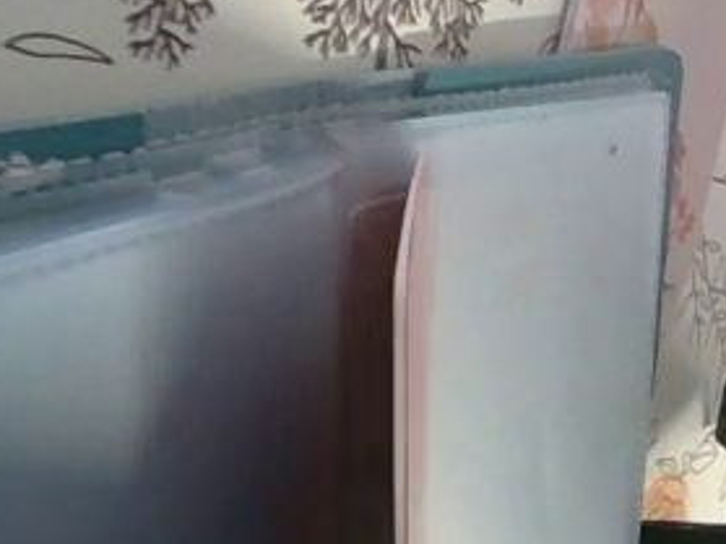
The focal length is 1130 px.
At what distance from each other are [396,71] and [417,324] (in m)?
0.028

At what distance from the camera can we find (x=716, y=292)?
8.08 inches

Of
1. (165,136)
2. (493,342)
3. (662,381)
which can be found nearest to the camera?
(165,136)

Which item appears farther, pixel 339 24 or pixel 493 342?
pixel 493 342

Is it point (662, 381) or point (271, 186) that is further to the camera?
point (662, 381)

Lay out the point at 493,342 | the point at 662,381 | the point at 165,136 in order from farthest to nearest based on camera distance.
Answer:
the point at 662,381
the point at 493,342
the point at 165,136

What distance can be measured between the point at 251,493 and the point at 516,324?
0.161 ft

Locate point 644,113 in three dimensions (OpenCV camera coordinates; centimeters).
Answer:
(3.9, -2.2, 15.7)

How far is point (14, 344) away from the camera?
0.270ft

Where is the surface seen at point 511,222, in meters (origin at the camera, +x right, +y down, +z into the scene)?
(0.018, -0.006, 0.136)

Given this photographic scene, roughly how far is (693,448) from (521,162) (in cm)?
9.7

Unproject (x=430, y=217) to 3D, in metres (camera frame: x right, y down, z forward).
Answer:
(0.008, -0.006, 0.124)

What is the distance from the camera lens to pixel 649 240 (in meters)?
0.164

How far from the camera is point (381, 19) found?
0.121m

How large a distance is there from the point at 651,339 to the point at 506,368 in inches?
1.53

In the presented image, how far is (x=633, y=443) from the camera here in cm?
17.3

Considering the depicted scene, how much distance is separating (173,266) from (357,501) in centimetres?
3.8

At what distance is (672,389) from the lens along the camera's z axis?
0.650 ft

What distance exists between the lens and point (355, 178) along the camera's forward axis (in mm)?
112

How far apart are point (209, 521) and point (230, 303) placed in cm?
2.0

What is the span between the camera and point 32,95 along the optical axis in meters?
0.090

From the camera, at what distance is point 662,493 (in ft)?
0.664
